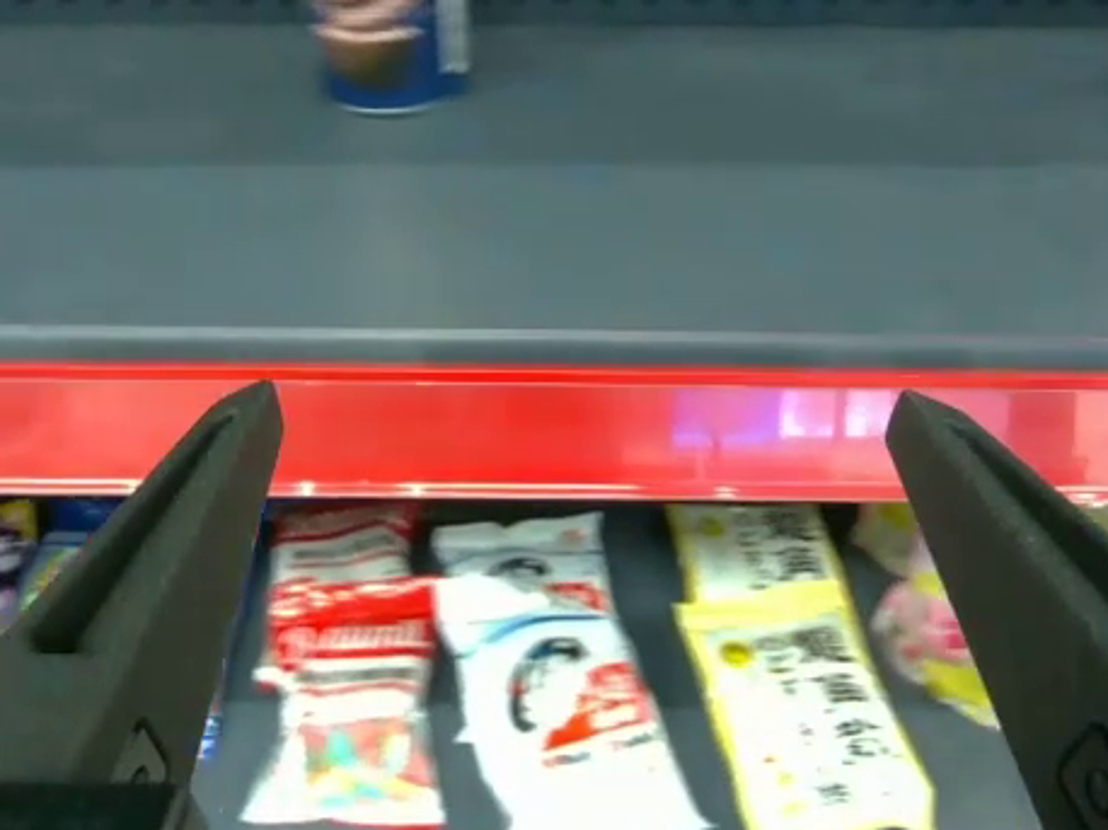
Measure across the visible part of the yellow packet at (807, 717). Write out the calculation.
Real span ≈ 11.9 cm
Edges: (721, 745), (882, 694)
Apparent span = √((882 - 721)² + (745 - 694)²) = 169 px
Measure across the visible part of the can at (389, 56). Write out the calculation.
Real span ≈ 5.9 cm
Edges: (325, 56), (468, 56)
Apparent span = 468 - 325 = 143 px
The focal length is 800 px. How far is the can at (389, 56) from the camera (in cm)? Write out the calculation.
Depth = focal length · real span / apparent span = 800 · 5.9 / 143 = 33.0 cm
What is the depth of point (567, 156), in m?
0.31
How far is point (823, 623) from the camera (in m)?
0.58
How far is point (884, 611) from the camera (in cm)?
59.1
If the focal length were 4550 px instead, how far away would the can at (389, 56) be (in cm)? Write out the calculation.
Depth = focal length · real span / apparent span = 4550 · 5.9 / 143 = 187.7 cm
